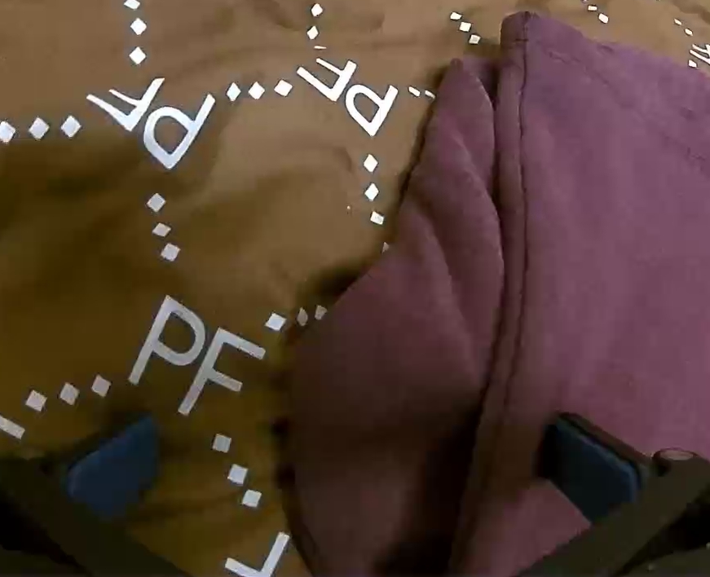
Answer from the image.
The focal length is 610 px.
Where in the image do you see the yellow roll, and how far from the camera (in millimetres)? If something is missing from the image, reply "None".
None
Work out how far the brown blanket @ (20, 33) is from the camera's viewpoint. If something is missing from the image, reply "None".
132 millimeters
